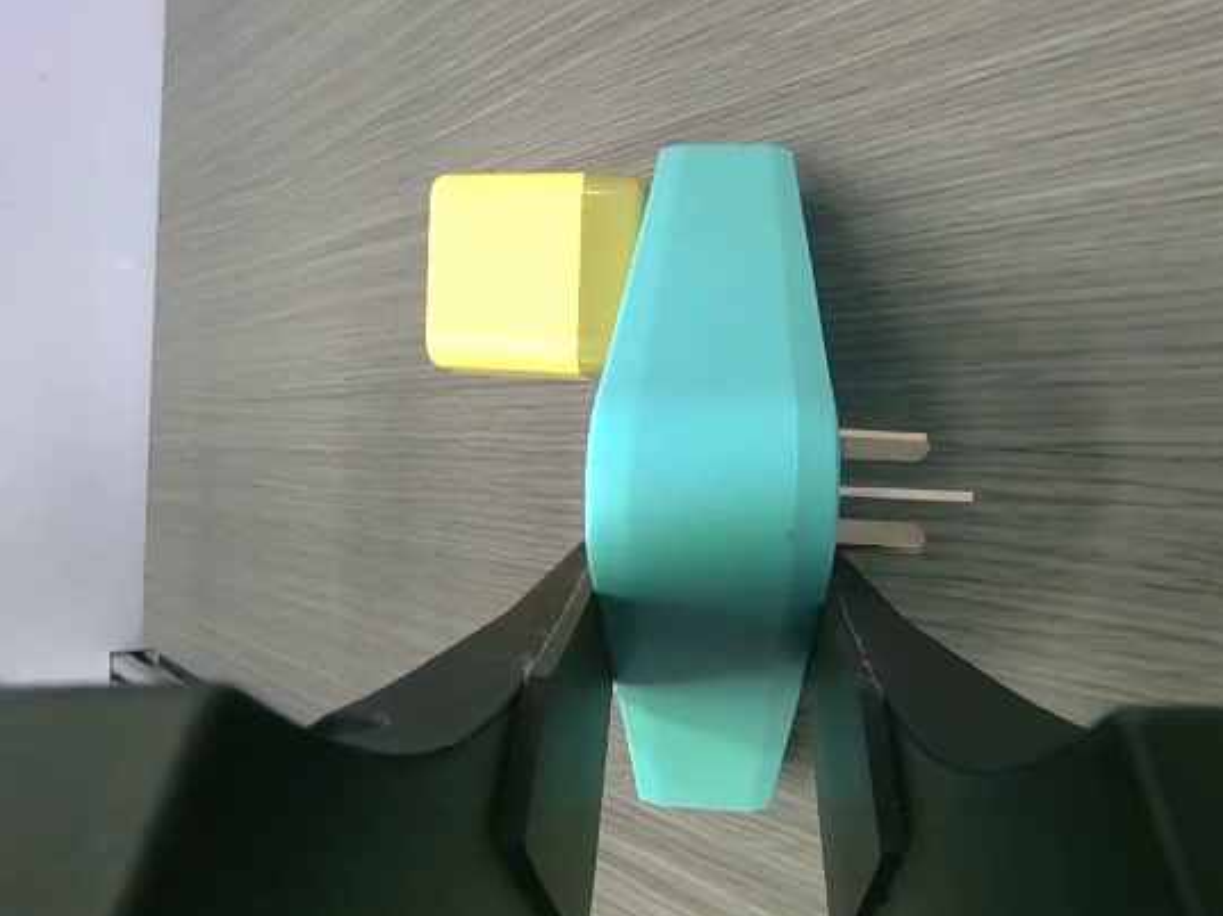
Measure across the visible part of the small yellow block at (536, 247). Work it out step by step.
Real size ≈ 4.0 cm
Endpoints: (532, 374), (539, 174)
Apparent size = √((539 − 532)² + (374 − 174)²) = 200 px
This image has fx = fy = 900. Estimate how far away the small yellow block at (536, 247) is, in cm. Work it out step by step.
Depth = focal length × real size ÷ apparent size = 900 × 4.0 ÷ 200 = 18.0 cm
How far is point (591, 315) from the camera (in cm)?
17.8
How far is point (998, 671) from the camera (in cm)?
18.0
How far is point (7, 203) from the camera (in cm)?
55.8
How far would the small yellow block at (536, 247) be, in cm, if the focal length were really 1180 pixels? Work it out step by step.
Depth = focal length × real size ÷ apparent size = 1180 × 4.0 ÷ 200 = 23.6 cm
